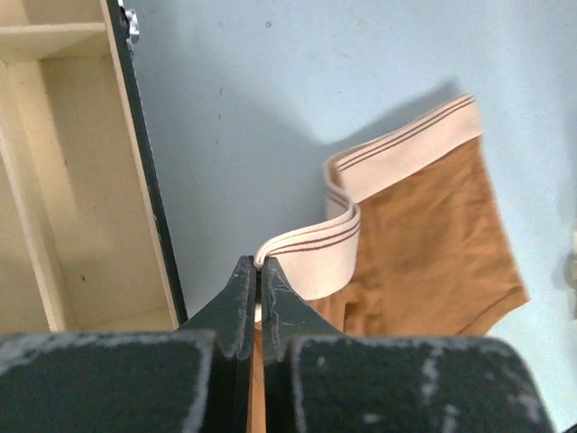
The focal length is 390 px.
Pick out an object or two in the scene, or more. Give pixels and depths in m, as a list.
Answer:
- beige striped waistband (403, 140): 0.296 m

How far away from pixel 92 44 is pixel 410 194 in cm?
23.3

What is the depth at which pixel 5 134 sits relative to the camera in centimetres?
17.0

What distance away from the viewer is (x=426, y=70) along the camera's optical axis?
0.312 metres

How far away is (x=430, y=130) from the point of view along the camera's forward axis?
0.991ft

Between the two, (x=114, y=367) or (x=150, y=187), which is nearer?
(x=114, y=367)

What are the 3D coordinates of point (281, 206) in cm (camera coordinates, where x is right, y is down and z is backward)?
(-0.5, -0.7, -27.6)

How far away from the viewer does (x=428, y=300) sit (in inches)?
12.19

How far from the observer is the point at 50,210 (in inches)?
8.51

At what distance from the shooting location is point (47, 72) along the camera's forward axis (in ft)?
0.684

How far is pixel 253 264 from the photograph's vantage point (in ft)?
0.435

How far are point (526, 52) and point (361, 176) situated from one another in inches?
8.06

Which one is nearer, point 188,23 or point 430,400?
point 430,400

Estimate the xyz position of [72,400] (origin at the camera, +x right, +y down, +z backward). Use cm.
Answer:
(-1.8, 1.5, -3.0)

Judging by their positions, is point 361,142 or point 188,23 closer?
point 188,23

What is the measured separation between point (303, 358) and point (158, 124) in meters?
0.231

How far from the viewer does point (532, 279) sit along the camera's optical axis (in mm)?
387
